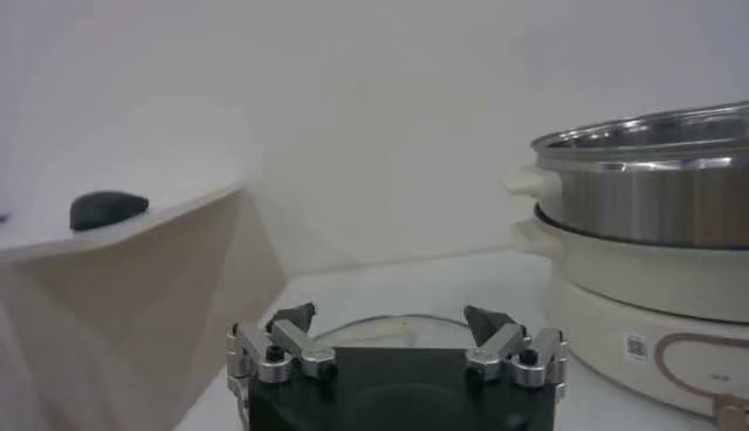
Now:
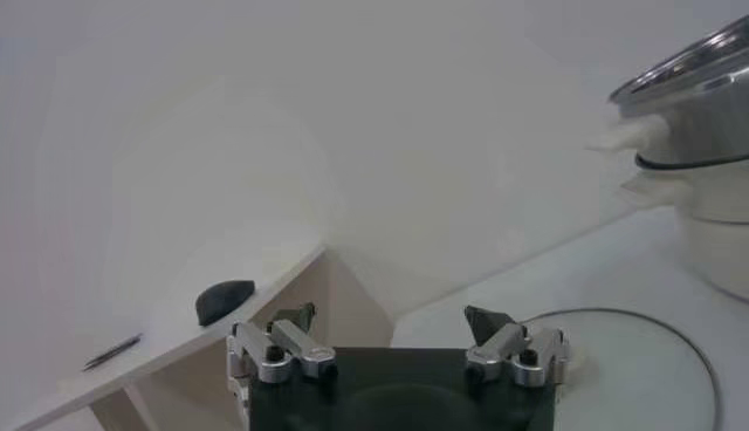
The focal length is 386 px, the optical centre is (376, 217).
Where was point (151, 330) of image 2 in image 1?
[21, 217]
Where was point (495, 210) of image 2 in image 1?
[413, 205]
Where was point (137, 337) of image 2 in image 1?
[5, 217]
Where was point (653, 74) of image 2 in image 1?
[575, 134]
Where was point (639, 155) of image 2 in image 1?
[538, 204]
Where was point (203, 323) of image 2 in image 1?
[74, 227]
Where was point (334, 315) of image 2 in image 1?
[230, 255]
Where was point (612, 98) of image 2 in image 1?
[533, 145]
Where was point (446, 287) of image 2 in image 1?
[346, 261]
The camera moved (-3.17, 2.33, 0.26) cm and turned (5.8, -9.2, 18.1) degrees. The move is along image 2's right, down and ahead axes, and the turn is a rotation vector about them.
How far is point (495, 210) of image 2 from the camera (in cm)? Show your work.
In image 1: (413, 205)
Lens distortion: small
With the camera's turn undone = (413, 205) rotated by (-5.8, 9.2, -18.1) degrees = (477, 223)
Disparity in x = 477 − 495 = -18 px
Pixels from centre = 477 − 376 = 101 px
Depth = (focal length × move right − pixels from centre × move ahead) / disparity = (386 × (-3.17) − 101 × 0.26) / (-18) = (-1223.62 − 26.26) / (-18) = -1249.88 / (-18) = 69.4 cm
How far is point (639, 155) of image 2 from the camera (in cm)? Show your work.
In image 1: (538, 204)
Lens distortion: small
With the camera's turn undone = (538, 204) rotated by (-5.8, 9.2, -18.1) degrees = (608, 179)
Disparity in x = 608 − 639 = -31 px
Pixels from centre = 608 − 376 = 232 px
Depth = (focal length × move right − pixels from centre × move ahead) / disparity = (386 × (-3.17) − 232 × 0.26) / (-31) = (-1223.62 − 60.32) / (-31) = -1283.94 / (-31) = 41.4 cm
